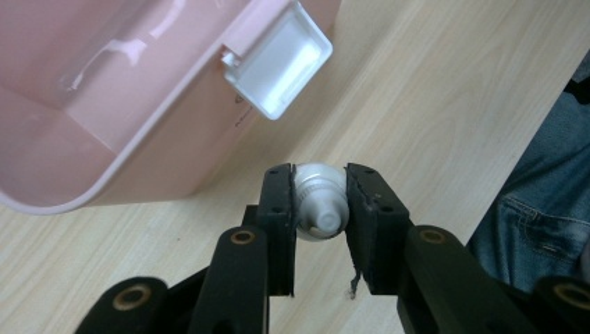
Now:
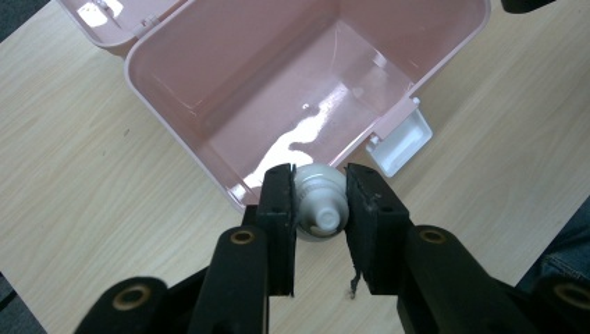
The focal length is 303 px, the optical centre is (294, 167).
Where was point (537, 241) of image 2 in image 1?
[491, 182]
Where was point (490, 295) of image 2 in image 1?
on the gripper
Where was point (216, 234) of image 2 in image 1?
[95, 232]
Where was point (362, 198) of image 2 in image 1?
on the gripper
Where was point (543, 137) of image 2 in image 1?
[490, 55]
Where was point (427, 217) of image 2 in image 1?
hidden
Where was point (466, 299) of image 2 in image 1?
on the gripper
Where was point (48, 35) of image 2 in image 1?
out of view
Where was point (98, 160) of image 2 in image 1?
out of view
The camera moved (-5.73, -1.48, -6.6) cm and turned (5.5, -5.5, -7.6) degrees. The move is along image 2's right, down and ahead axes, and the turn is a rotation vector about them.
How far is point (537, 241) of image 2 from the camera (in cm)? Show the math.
Match in image 1: (491, 182)
Lens distortion: small
Without the rotation = (491, 182) rotated by (-5.5, 5.5, 7.6) degrees = (532, 244)
Disparity in x = 532 − 537 = -5 px, too small to triangulate
Depth by eye ≈ 28.5 cm
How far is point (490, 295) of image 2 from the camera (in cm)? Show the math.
Match in image 1: it moves with the camera, so can't triangulate
Depth by eye ≈ 4.8 cm
